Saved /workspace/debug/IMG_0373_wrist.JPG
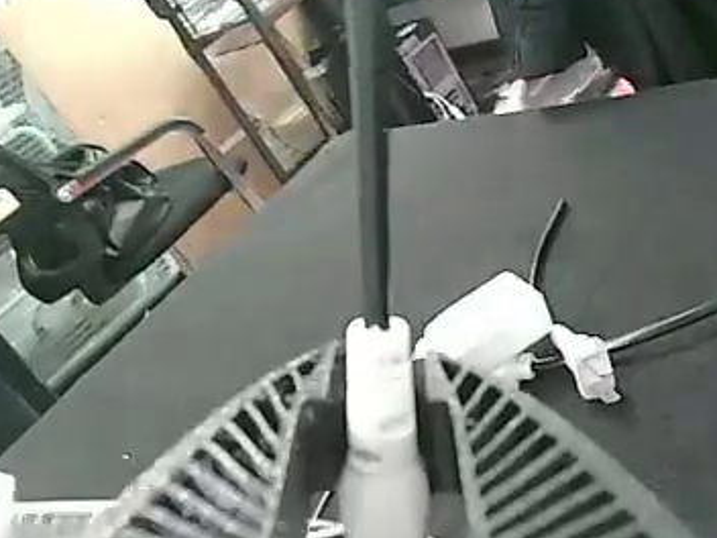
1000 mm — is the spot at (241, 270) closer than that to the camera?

Yes.

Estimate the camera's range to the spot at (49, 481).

601 mm.

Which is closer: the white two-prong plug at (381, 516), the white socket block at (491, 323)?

The white two-prong plug.

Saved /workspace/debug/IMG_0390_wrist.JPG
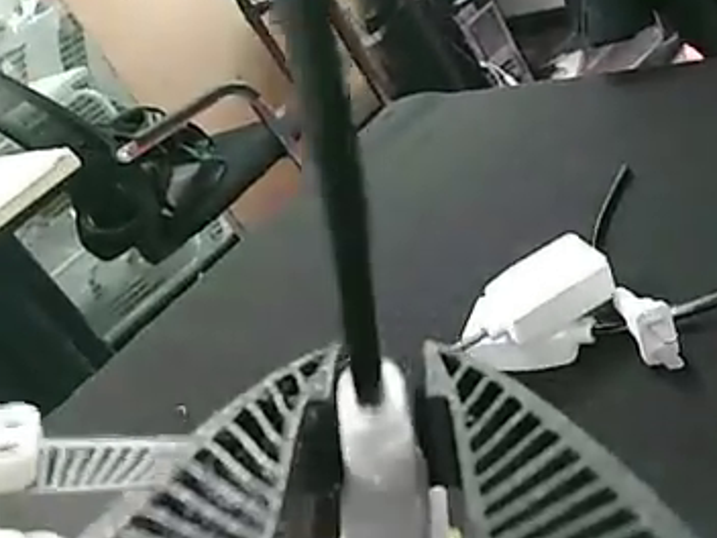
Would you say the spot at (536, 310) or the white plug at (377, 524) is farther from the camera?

The spot at (536, 310).

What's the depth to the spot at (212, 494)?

100 mm.

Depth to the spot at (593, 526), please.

90 mm.

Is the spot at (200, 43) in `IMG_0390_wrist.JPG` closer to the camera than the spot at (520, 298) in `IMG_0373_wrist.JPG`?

No.

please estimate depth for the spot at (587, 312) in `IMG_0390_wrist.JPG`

402 mm.

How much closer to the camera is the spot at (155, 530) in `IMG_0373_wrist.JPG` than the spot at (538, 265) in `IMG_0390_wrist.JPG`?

320 mm.

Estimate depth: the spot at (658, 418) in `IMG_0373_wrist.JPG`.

347 mm.

